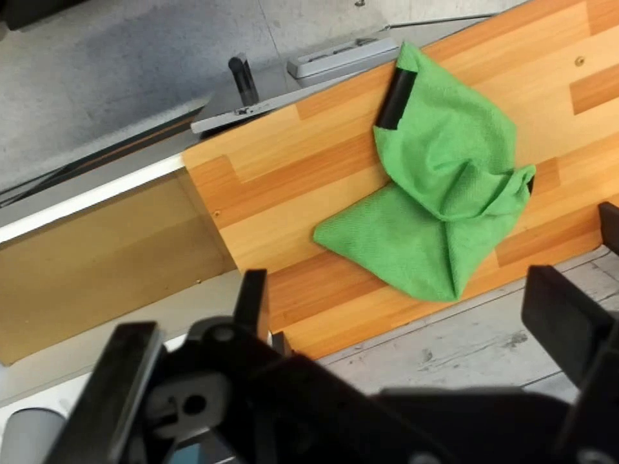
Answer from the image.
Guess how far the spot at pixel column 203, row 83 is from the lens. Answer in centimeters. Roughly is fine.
roughly 97 cm

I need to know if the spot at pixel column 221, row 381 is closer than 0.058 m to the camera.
no

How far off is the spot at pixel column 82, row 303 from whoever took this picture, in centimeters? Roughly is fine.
roughly 57 cm

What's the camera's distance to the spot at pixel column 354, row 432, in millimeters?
roughly 74 mm

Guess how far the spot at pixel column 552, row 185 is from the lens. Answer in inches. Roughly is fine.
roughly 19 in

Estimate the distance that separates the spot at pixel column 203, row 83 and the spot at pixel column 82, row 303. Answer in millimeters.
roughly 564 mm

